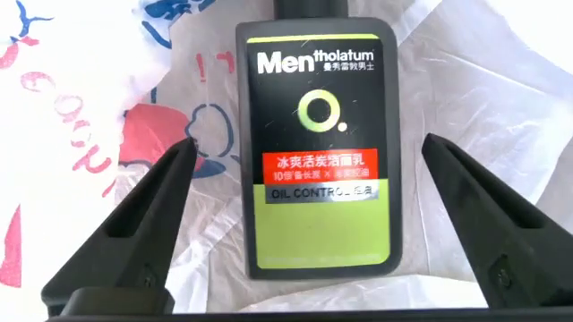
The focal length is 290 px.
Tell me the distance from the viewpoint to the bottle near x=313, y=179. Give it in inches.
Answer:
It's 4.2 inches away.
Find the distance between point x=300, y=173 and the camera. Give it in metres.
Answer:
0.106 metres from the camera.
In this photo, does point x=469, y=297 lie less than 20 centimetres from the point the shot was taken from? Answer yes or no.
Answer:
Yes
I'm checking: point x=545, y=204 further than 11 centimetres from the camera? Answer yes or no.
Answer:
Yes
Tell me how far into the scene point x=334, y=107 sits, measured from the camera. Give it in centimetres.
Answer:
I'd estimate 10.5 centimetres.
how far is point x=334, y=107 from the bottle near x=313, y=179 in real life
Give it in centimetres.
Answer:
It's about 2.7 centimetres.
